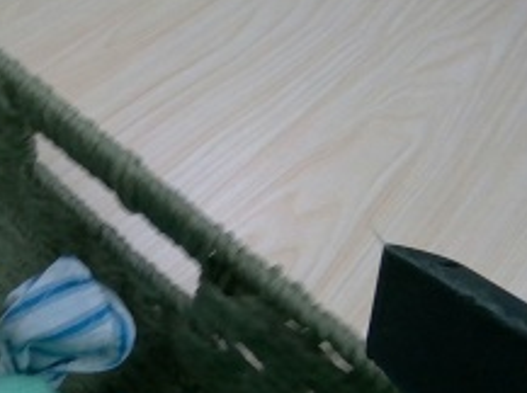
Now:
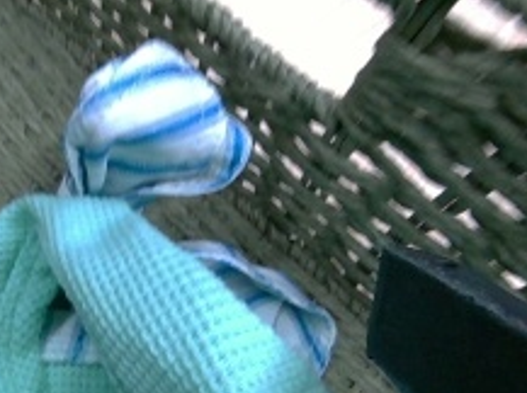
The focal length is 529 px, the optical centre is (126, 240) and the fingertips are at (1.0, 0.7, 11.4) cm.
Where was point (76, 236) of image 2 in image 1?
out of view
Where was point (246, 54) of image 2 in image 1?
[128, 262]
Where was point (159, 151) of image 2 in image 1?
[64, 344]
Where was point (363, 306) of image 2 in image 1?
out of view
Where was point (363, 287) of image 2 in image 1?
out of view
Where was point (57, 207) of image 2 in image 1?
out of view
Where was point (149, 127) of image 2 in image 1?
[52, 331]
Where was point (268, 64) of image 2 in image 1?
[144, 270]
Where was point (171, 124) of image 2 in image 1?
[69, 327]
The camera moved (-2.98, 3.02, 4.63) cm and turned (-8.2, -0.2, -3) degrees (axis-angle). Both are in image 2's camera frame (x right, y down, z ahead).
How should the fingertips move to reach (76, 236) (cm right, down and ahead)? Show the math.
Match in image 1: out of view, so can't triangulate
Depth by eye ≈ 12.9 cm
Right of the camera = (x - centre x) * depth / focal length = (76 - 126) * 12.9 / 529 = -1.2 cm
Down from the camera = (y - centre y) * depth / focal length = (236 - 240) * 12.9 / 529 = -0.1 cm
From the fingertips = (right, down, depth) - fingertips = (-1.2, -0.1, 12.9) - (1.0, 0.7, 11.4) = (-2.2, -0.8, 1.5) cm
Between the fingers? no
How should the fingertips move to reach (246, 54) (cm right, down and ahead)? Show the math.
Match in image 1: (128, 262)
Lens distortion: small
Without the rotation = (128, 262) rotated by (8.2, 0.2, 3) degrees = (131, 186)
Disparity in y = 186 - 54 = 132 px
Pixels from centre = 186 - 240 = -54 px
Depth = (focal length * move down - pixels from centre * move ahead) / disparity = (529 * 3.02 - (-54) * 4.63) / 132 = (1597.58 - (-250.02)) / 132 = 1847.6 / 132 = 14.0 cm
Right of the camera = (x - centre x) * depth / focal length = (246 - 126) * 14.0 / 529 = 3.2 cm
Down from the camera = (y - centre y) * depth / focal length = (54 - 240) * 14.0 / 529 = -4.9 cm
From the fingertips = (right, down, depth) - fingertips = (3.2, -4.9, 14.0) - (1.0, 0.7, 11.4) = (2.2, -5.6, 2.6) cm
Between the fingers? no
